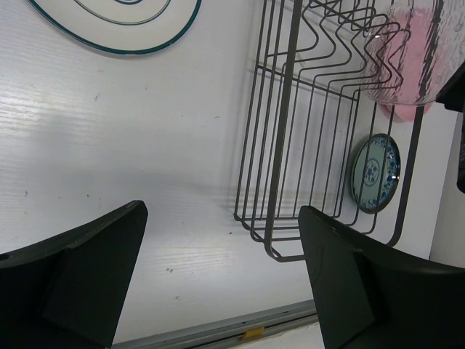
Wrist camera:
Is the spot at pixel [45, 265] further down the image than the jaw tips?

Yes.

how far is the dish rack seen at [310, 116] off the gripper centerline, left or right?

Right: 12.2 centimetres.

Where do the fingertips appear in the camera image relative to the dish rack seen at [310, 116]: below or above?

Below.

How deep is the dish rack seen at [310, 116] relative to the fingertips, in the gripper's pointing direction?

Approximately 26.4 centimetres.

